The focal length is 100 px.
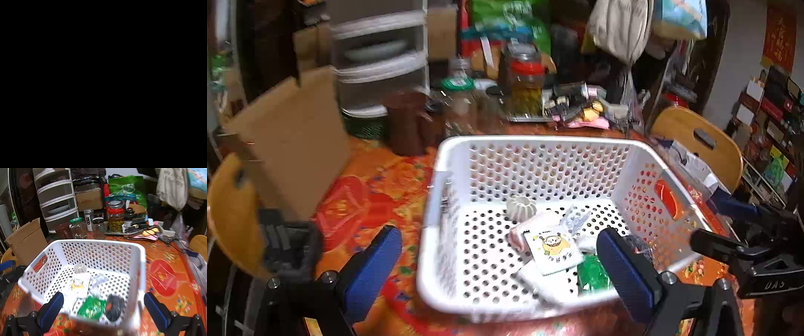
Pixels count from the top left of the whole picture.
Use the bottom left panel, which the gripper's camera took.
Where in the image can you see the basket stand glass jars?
[116, 219]

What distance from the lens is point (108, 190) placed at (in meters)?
0.95

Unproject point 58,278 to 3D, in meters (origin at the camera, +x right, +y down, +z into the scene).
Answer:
(-0.169, 0.095, 0.330)

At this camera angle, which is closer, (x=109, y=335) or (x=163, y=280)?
(x=109, y=335)

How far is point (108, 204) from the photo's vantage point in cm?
53.5

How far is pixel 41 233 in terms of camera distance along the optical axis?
20.00 inches

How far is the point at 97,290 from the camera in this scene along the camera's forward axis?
10.92 inches

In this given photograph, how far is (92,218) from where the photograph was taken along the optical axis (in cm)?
57.6

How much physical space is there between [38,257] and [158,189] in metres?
0.86

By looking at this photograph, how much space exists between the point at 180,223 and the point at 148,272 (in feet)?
2.03

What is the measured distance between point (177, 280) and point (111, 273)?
251 millimetres

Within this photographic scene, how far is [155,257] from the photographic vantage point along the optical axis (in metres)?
0.38

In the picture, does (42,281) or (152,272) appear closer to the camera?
(42,281)

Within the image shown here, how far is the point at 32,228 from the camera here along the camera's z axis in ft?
1.41

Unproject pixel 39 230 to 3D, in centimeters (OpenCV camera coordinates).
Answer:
(-38.0, -14.1, 48.5)

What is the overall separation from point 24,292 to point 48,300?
6.59 inches

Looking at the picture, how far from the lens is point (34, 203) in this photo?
2.833 ft
